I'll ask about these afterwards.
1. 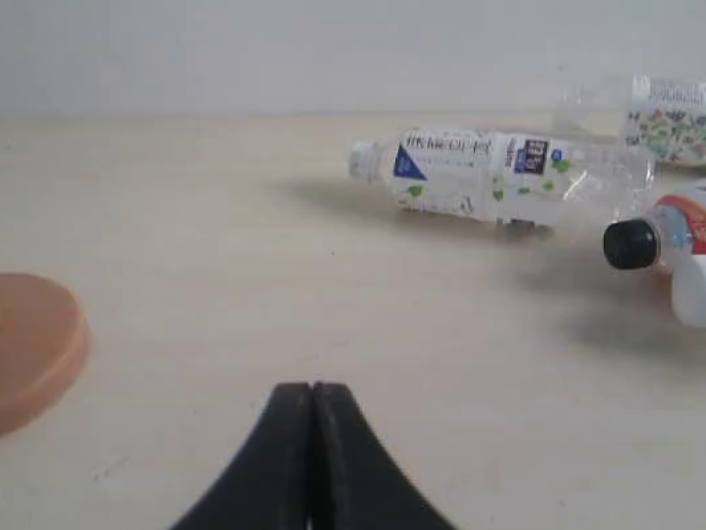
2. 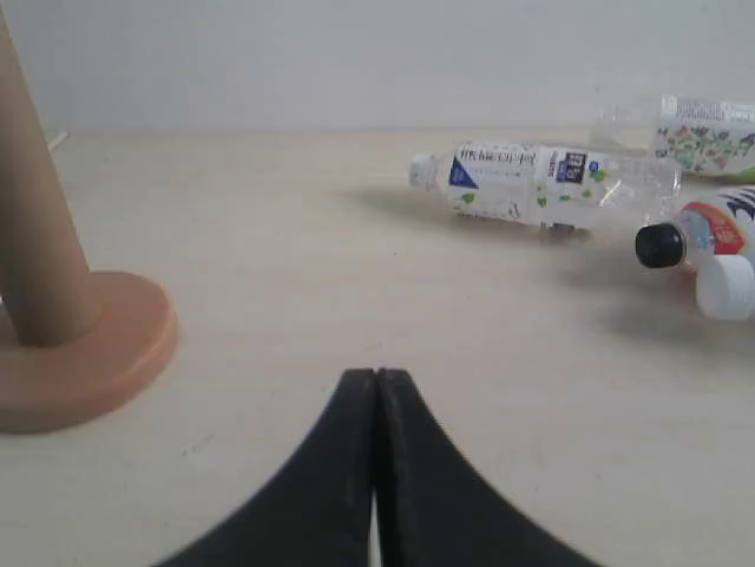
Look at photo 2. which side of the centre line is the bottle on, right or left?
right
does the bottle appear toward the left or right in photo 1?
right
